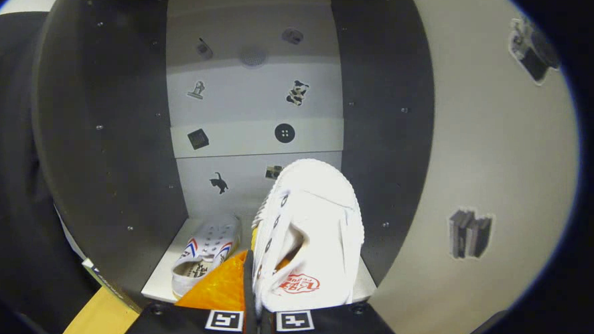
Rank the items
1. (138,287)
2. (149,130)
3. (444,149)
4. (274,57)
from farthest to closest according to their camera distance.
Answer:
(274,57) > (149,130) > (138,287) > (444,149)

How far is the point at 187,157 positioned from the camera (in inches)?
15.65

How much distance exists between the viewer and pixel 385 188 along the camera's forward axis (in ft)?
0.859

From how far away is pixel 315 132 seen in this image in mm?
417

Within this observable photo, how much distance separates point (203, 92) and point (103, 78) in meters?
0.209

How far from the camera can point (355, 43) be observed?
285 millimetres

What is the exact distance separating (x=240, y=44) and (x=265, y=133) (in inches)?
8.16

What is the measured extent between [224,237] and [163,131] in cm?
24.4

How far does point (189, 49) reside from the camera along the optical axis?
12.99 inches

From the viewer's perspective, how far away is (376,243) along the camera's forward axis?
0.903 feet

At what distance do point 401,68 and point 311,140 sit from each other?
0.838ft

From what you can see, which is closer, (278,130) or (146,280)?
(146,280)

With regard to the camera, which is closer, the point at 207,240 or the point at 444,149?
the point at 444,149

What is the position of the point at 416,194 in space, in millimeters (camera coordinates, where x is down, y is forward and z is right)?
(30, 191, 118)

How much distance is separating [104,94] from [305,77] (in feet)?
1.102

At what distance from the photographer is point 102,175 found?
0.585 feet

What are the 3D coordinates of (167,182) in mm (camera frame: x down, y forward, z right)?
(34, 353, -236)

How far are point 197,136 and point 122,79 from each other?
0.200m

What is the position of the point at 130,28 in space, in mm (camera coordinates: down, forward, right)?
(-245, 190, -238)

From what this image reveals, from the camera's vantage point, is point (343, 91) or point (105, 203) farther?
point (343, 91)

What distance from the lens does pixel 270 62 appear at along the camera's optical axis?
0.365 metres

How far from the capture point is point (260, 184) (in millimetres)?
436

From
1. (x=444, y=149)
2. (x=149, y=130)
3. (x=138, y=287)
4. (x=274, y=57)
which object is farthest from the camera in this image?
(x=274, y=57)
